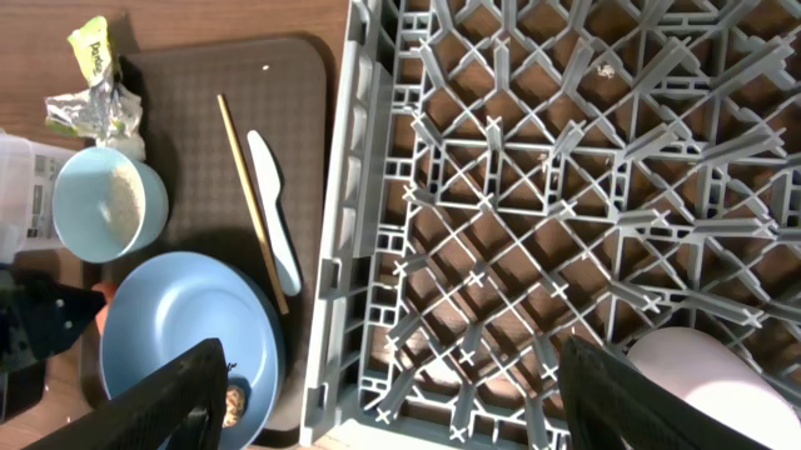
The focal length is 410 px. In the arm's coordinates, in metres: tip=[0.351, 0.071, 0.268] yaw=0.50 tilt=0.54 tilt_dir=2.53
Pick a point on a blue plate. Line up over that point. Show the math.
Blue plate: at (188, 300)
Going straight down, the gripper lands at: (476, 279)
Error right in the picture ≈ -0.302 m
Error up in the picture ≈ -0.032 m
Picture right, in the arm's axes = (cos(yaw), sin(yaw)) = (cos(0.50), sin(0.50)) = (0.878, 0.479)
Picture up, in the arm's axes = (-sin(yaw), cos(yaw)) = (-0.479, 0.878)
Move = error right · picture right + error up · picture up = -0.302 · (0.878, 0.479) + (-0.032) · (-0.479, 0.878) = (-0.250, -0.173) m
New position = tip + move = (0.351, 0.071) + (-0.250, -0.173) = (0.101, -0.102) m
Length of the move = √((-0.250)² + (-0.173)²) = 0.304 m
Lined up before the move (within 0.02 m)? 0.304 ≥ 0.02, so no
